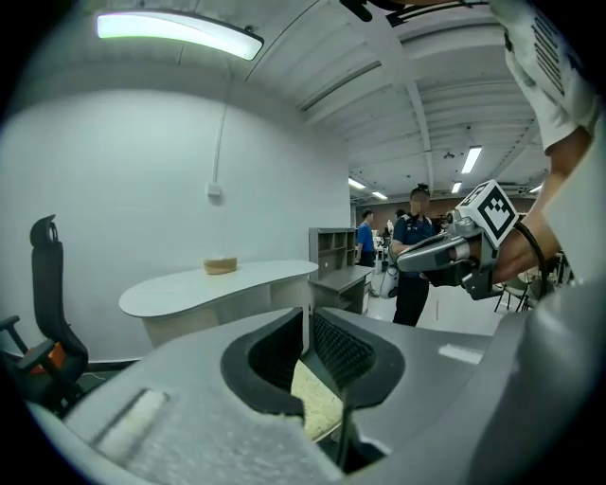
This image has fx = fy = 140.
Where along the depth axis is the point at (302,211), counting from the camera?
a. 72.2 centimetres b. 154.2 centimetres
b. 154.2 centimetres
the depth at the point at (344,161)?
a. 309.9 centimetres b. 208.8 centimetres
b. 208.8 centimetres
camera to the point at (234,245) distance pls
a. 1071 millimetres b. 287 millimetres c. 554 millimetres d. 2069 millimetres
a. 1071 millimetres
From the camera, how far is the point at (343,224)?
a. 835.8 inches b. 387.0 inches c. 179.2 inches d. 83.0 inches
d. 83.0 inches
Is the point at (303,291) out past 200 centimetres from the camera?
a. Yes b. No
b. No
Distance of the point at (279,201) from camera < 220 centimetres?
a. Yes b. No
a. Yes
